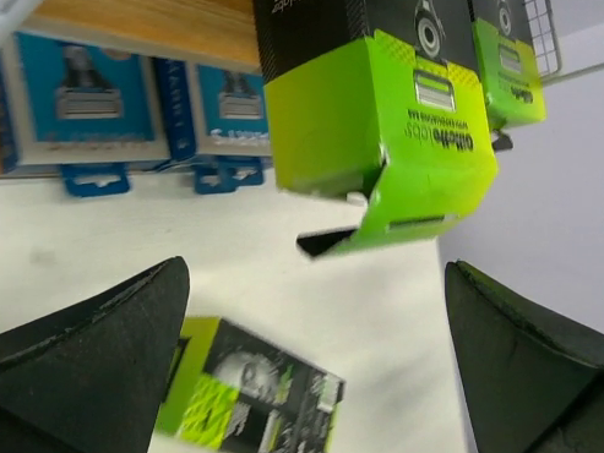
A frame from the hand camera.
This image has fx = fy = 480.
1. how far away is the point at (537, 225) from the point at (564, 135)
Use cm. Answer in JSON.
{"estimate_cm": 15.0}
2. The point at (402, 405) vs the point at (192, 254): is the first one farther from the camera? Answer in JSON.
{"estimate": true}
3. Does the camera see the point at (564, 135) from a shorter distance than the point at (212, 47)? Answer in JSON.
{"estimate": false}
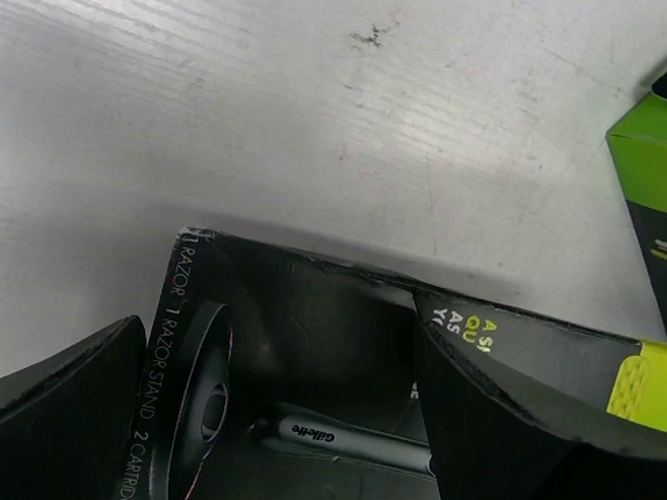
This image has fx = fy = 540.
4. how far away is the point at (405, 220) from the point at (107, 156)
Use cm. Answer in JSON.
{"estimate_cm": 12.3}
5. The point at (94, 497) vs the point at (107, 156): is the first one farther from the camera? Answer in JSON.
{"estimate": false}
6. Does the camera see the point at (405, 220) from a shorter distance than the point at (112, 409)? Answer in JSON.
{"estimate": false}
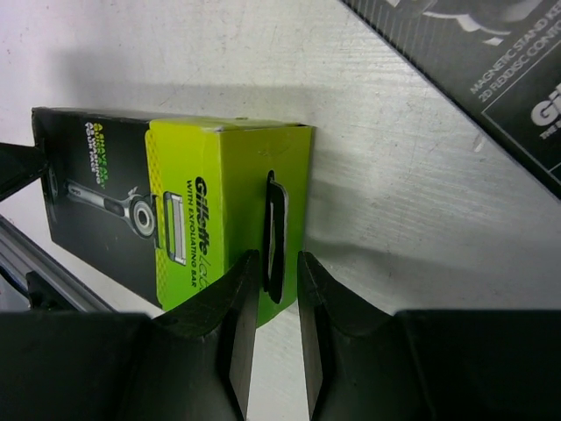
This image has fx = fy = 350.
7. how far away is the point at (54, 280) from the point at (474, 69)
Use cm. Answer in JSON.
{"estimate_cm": 49.5}
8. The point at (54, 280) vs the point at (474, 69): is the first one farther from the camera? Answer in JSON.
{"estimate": true}
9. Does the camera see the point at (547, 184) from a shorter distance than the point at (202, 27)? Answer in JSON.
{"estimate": true}
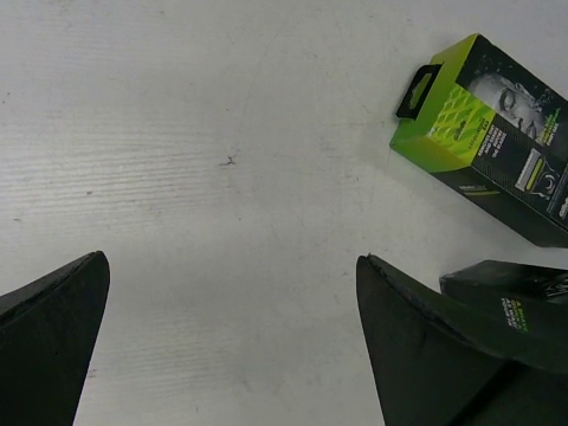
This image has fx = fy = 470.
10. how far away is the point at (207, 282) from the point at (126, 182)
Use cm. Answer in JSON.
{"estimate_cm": 9.7}
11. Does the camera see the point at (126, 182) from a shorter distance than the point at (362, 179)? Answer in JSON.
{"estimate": true}
